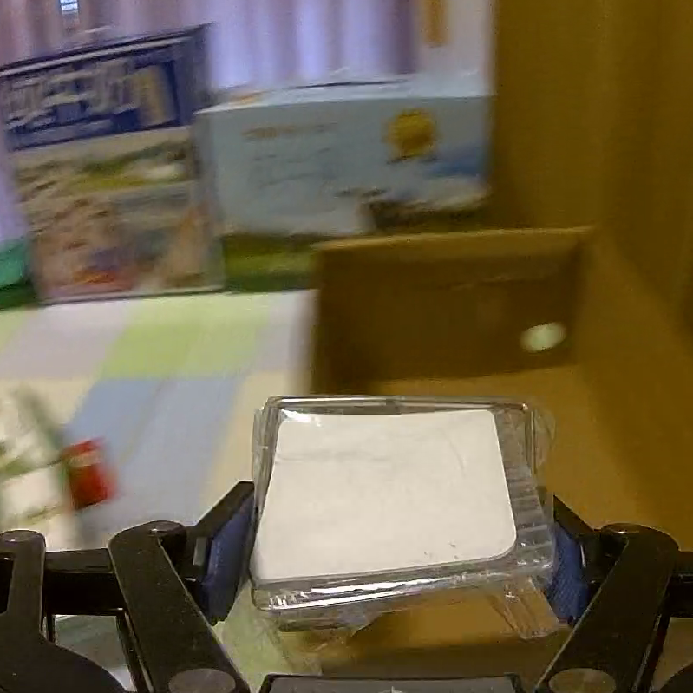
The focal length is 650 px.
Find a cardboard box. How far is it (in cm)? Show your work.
Pixel: (304, 166)
Edge pixels: (214, 201), (487, 152)
Span in the image = √((487 − 214)² + (201 − 152)²) = 277 px
Real span ≈ 27.4 cm
Distance from the camera = focal length × real span ÷ span in the image = 650 × 27.4 ÷ 277 = 64.3 cm
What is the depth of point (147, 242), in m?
0.647
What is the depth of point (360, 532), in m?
0.121
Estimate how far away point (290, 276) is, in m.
0.672
